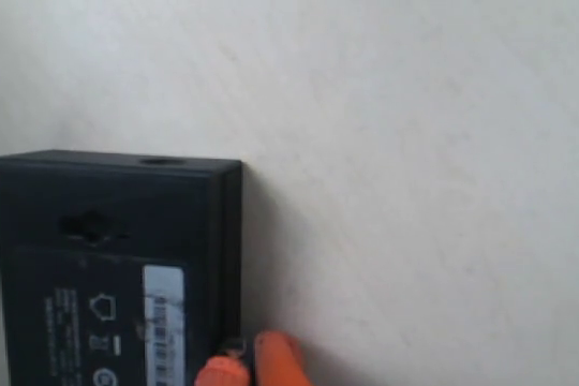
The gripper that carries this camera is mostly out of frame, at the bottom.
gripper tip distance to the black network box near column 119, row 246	4.2 cm
